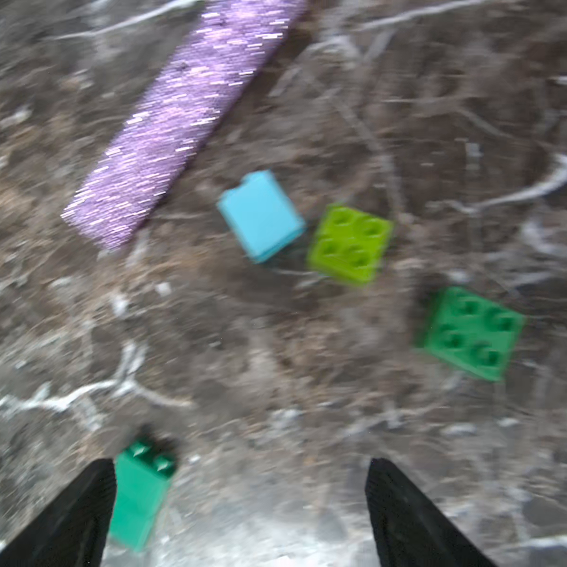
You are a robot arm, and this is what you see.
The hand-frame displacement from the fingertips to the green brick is 5.2 centimeters left, 8.2 centimeters down and 4.5 centimeters forward.
